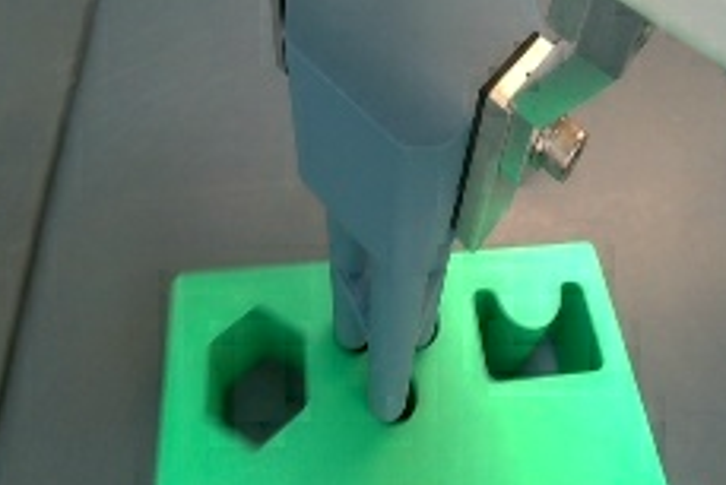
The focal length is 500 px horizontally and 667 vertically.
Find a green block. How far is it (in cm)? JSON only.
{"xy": [527, 477], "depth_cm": 22.2}
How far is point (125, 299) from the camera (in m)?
0.30
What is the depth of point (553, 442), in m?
0.23
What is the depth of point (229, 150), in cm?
35.4
